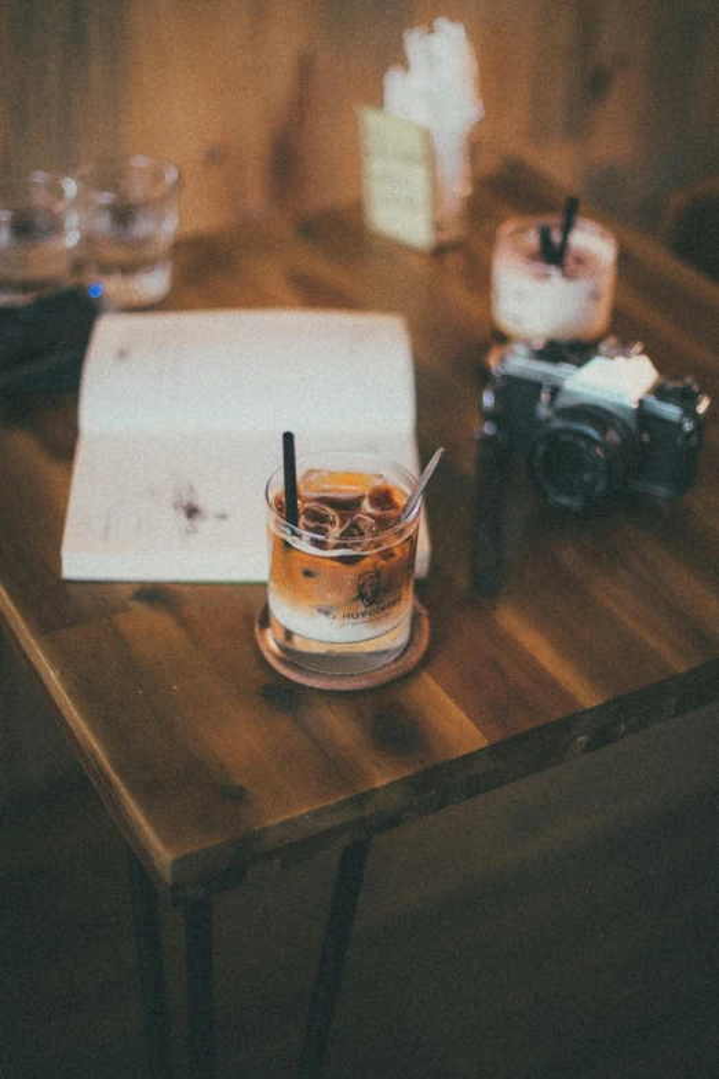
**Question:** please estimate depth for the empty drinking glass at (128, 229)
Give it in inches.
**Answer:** 48.2in

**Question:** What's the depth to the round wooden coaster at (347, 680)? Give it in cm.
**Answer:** 89.7cm

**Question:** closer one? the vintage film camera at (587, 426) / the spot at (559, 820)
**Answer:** The vintage film camera at (587, 426)

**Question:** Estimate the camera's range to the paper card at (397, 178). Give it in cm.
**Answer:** 127.9cm

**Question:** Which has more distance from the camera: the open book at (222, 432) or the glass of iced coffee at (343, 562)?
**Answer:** The open book

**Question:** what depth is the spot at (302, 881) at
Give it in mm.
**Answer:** 1309mm

